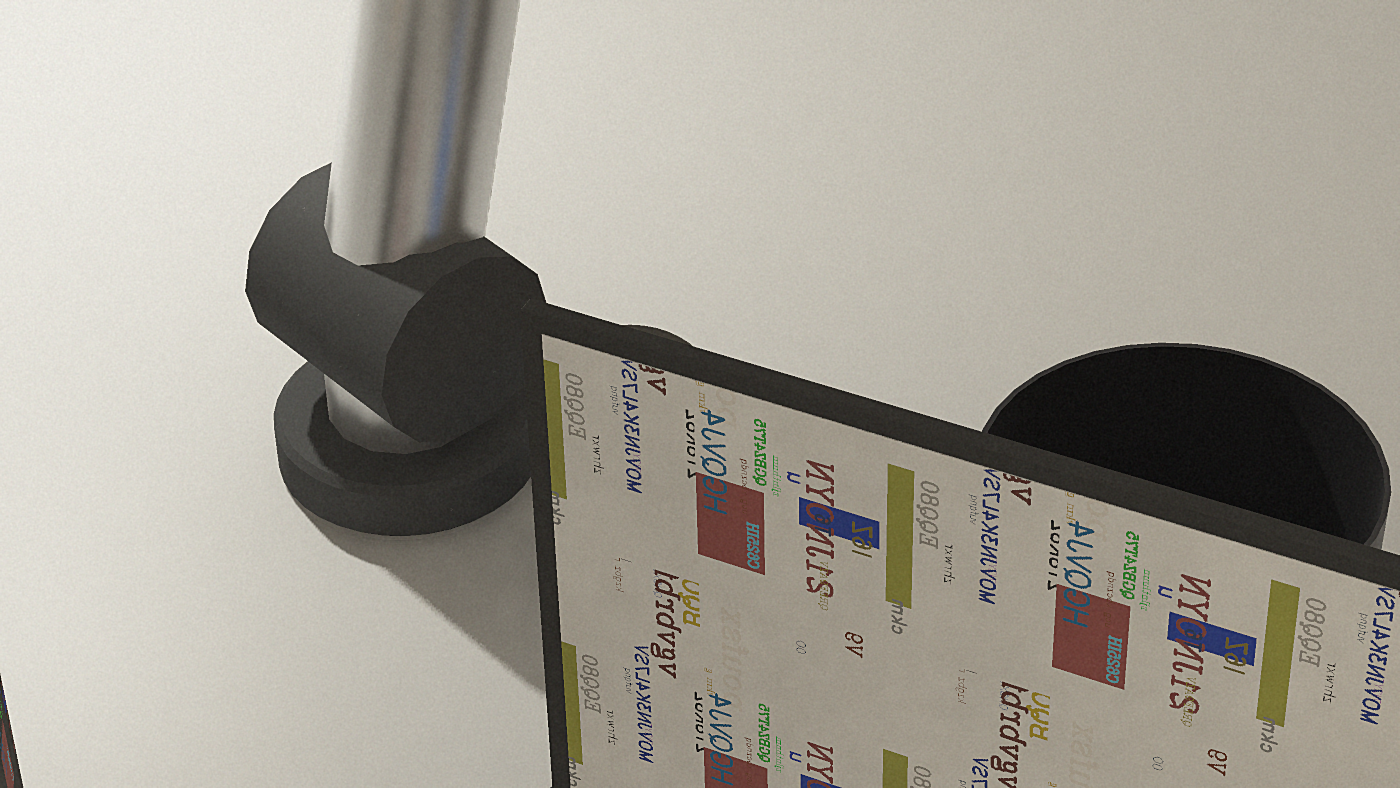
which is deeper the point at 974,725 or the point at 435,252 the point at 435,252
Say which is nearer to the lens: the point at 785,143 or the point at 331,262. the point at 331,262
Camera-to-point at 1088,94 range? about 2.16 m
What's the depth to the point at 504,243? about 2.05 m
In three-dimensional space, how far apart are the point at 974,725 and the point at 1088,94? about 0.91 m
what is distance between the point at 1098,453 and the point at 435,252 about 0.36 m
What's the spatial distance between the point at 504,243 and the point at 785,143? about 0.19 m
